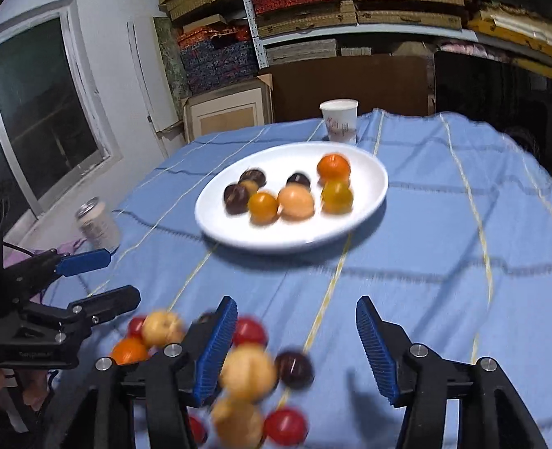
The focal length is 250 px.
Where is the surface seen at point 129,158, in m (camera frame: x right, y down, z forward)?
(-0.882, -0.403, 1.296)

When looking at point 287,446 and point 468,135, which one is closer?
point 287,446

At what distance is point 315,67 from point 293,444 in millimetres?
1403

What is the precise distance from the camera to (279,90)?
1.253 metres

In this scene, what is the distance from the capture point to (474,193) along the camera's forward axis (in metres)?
0.273

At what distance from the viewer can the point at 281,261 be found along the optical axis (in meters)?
0.266

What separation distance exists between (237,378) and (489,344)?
0.199 m

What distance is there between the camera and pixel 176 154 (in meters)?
0.663

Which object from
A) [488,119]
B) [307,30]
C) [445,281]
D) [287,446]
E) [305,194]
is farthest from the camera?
[307,30]

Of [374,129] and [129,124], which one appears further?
[129,124]

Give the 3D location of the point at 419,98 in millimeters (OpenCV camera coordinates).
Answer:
(689, -641, 986)

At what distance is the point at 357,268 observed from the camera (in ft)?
0.768

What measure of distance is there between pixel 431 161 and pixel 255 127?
493 millimetres

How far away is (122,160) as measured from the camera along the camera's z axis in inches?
49.41

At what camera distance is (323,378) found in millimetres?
160

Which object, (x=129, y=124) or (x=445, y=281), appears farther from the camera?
(x=129, y=124)

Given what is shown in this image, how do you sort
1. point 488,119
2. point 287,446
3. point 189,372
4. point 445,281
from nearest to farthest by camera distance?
point 189,372
point 287,446
point 445,281
point 488,119

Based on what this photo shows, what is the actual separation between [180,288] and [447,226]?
31.7cm

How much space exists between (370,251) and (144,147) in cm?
154.2

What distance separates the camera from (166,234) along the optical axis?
363mm

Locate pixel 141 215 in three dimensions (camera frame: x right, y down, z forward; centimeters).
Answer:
(-25.5, -1.9, 43.0)

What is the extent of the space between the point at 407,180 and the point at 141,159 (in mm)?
1502

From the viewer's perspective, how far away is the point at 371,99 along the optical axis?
3.603ft
